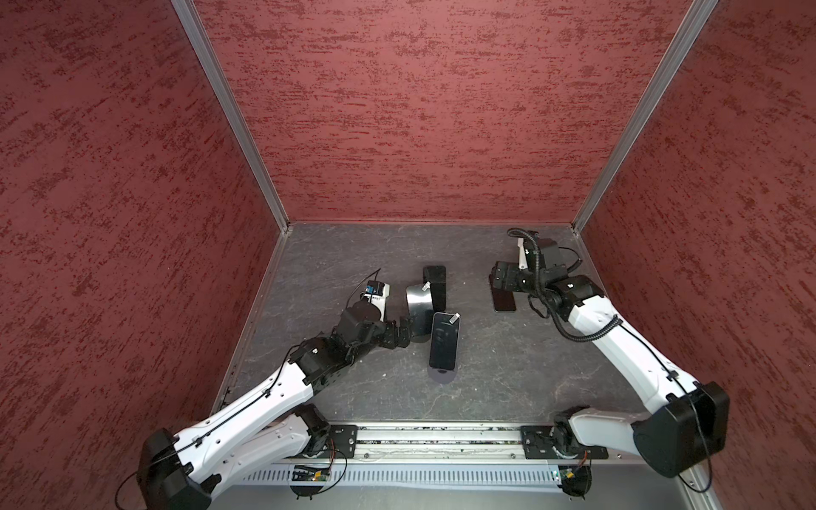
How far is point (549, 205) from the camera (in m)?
1.198
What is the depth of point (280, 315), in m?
0.977
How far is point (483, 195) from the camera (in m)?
1.153
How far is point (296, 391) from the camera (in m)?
0.488
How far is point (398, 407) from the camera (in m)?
0.813
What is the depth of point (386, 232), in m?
1.205
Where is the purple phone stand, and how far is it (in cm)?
(443, 375), 86.0 cm
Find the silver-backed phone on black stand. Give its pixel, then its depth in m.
(419, 301), 0.891 m
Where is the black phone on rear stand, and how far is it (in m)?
(437, 276), 0.938 m
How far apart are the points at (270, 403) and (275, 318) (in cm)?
55.2
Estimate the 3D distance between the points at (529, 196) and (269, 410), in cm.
104.9
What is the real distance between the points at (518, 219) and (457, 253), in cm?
32.3
